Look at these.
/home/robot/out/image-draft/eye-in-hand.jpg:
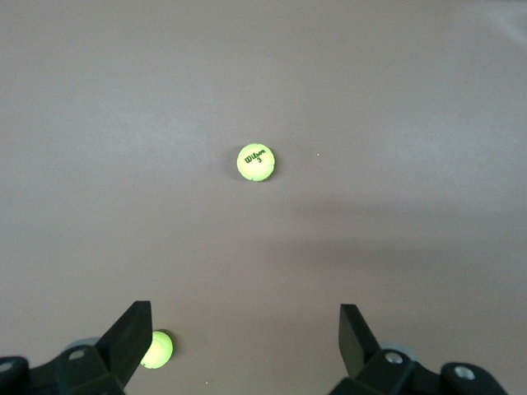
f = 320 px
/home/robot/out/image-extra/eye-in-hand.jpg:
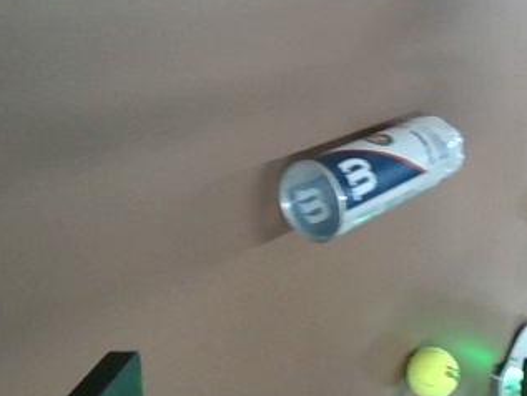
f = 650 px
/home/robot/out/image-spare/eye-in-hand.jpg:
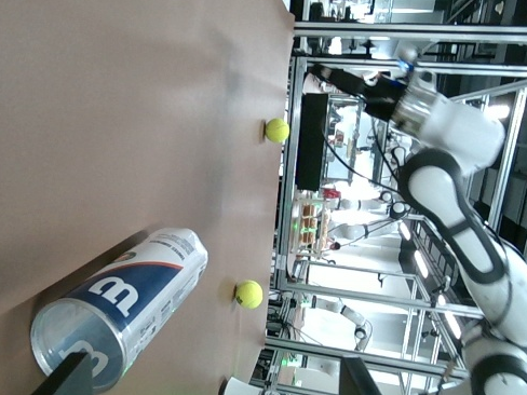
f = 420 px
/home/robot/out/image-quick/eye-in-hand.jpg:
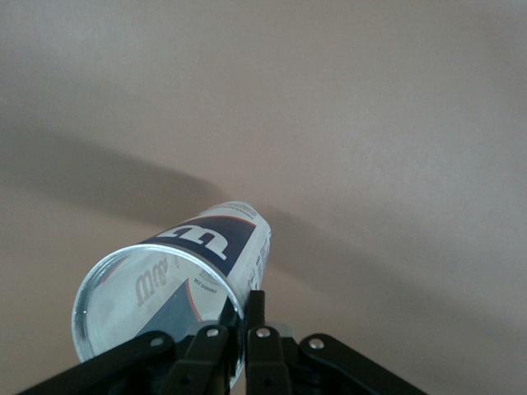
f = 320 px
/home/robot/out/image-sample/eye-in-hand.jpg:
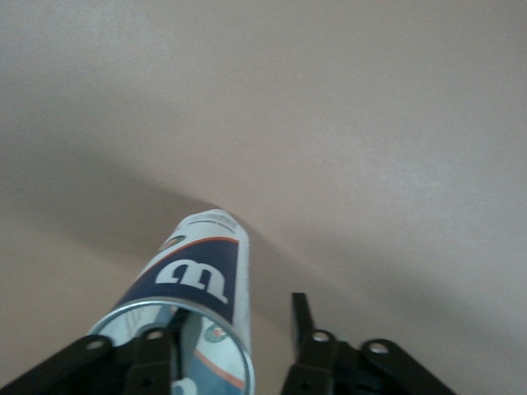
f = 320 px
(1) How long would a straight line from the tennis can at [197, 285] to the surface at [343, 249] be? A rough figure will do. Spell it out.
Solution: twenty-two centimetres
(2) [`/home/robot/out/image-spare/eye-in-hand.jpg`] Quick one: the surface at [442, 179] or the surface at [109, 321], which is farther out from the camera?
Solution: the surface at [442, 179]
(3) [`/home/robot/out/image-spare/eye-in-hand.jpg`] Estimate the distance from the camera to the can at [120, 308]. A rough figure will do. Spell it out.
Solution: thirty-one centimetres
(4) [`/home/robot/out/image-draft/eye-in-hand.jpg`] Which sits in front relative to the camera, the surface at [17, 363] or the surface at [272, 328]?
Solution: the surface at [17, 363]
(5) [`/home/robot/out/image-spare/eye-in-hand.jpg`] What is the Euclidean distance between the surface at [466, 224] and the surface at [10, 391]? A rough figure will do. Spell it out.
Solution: sixty centimetres
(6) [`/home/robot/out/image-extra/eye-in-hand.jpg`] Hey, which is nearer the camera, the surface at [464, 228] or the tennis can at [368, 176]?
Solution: the tennis can at [368, 176]
